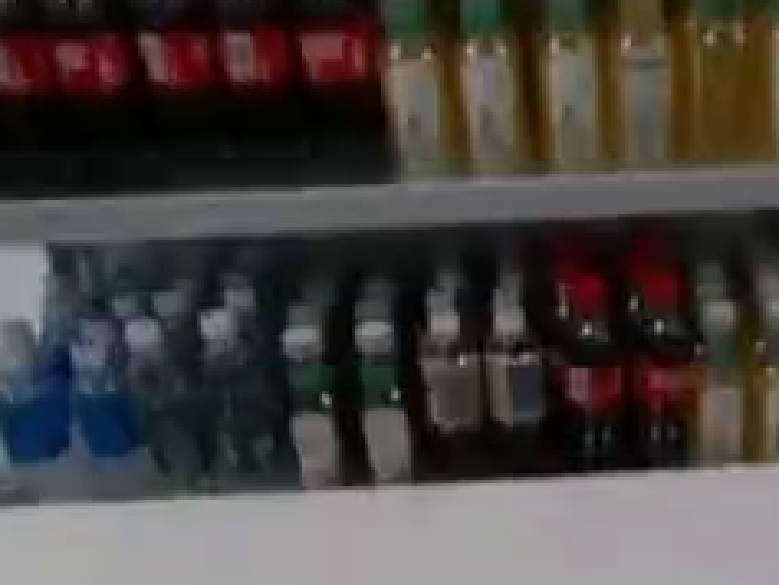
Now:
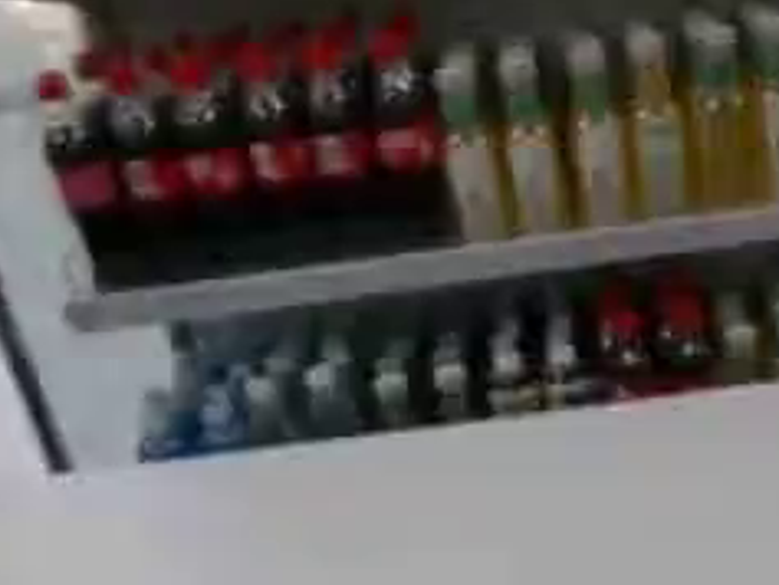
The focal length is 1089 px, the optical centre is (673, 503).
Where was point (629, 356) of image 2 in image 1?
[588, 331]
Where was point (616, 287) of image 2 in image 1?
[578, 245]
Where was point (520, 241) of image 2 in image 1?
[469, 183]
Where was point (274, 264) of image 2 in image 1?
[163, 185]
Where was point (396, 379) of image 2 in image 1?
[310, 334]
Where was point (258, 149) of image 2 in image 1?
[147, 40]
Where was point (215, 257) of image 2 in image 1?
[89, 171]
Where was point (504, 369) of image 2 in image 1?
[440, 332]
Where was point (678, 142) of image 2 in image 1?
[667, 81]
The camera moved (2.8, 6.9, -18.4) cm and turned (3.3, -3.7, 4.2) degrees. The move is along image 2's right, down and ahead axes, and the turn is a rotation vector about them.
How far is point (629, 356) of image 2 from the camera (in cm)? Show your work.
In image 1: (588, 331)
Lens distortion: small
Without the rotation = (588, 331) rotated by (-3.3, 3.7, -4.2) degrees = (649, 399)
Shift in y = 399 - 356 = 43 px
Pixels from centre = 399 - 503 = -104 px
Depth = (focal length * move down - pixels from centre * move ahead) / shift = (1089 * 6.9 - (-104) * (-18.4)) / 43 = (7514.1 - 1913.6) / 43 = 5600.5 / 43 = 130.2 cm
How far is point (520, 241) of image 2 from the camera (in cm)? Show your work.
In image 1: (469, 183)
Lens distortion: small
Without the rotation = (469, 183) rotated by (-3.3, 3.7, -4.2) degrees = (523, 266)
Shift in y = 266 - 241 = 25 px
Pixels from centre = 266 - 503 = -237 px
Depth = (focal length * move down - pixels from centre * move ahead) / shift = (1089 * 6.9 - (-237) * (-18.4)) / 25 = (7514.1 - 4360.8) / 25 = 3153.3 / 25 = 126.1 cm
